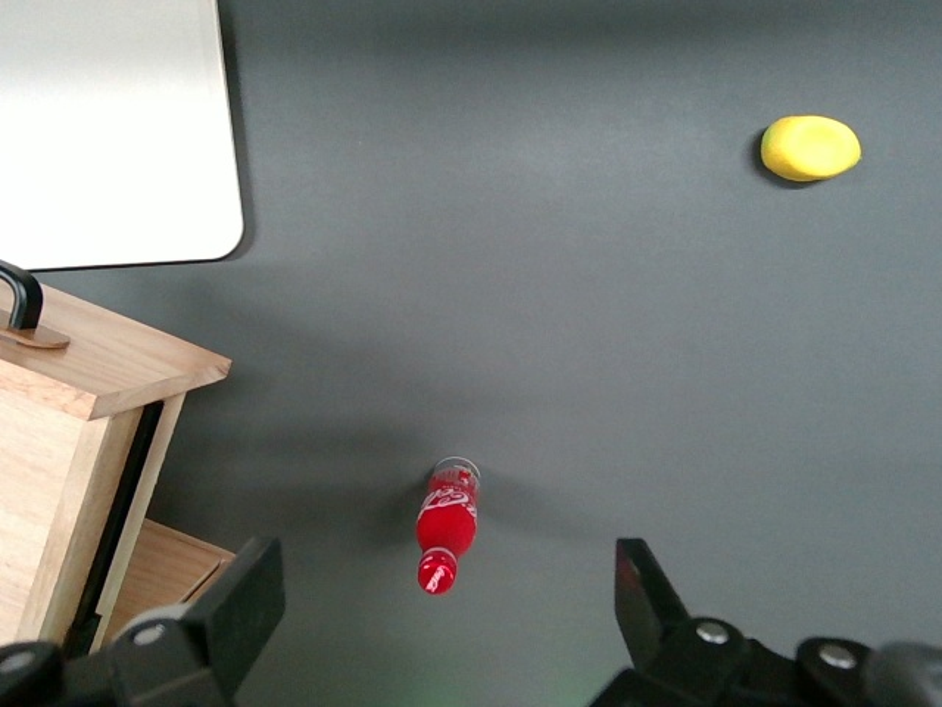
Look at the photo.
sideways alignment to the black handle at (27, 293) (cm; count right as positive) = -24.6
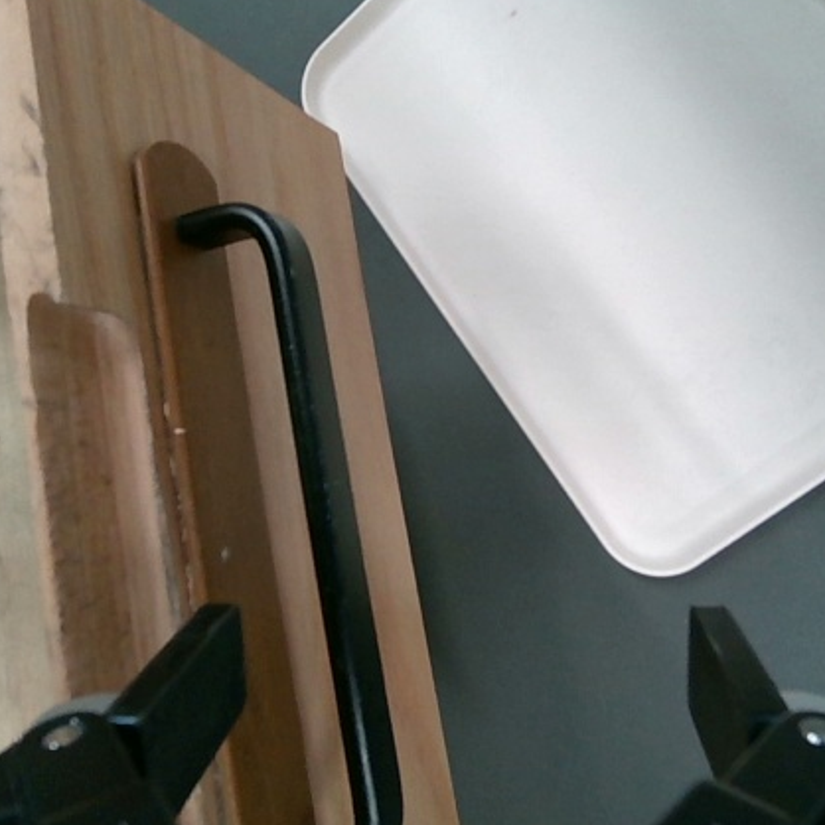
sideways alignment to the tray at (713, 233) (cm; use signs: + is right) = +12.0
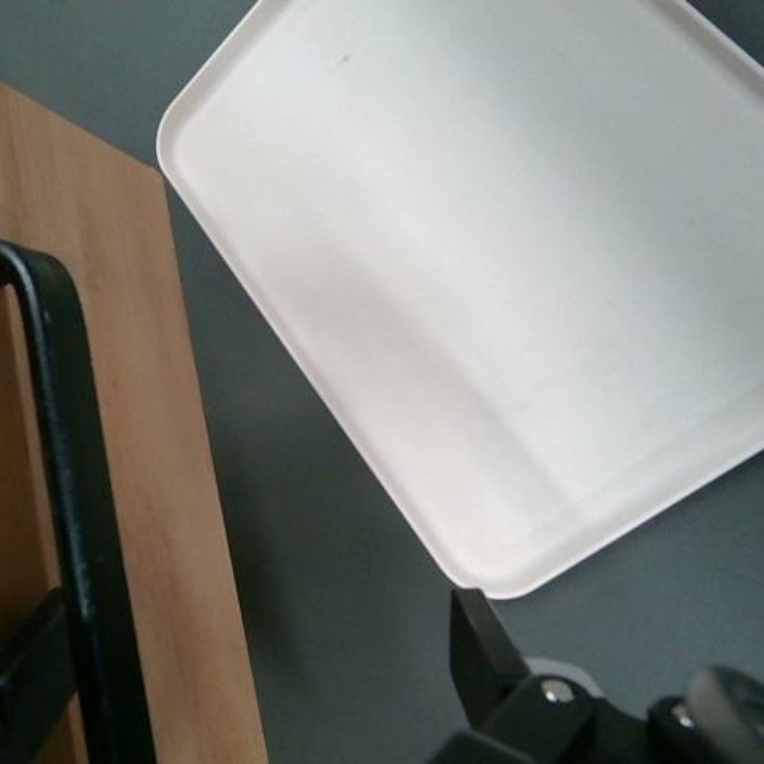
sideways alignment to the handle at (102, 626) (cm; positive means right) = -2.9
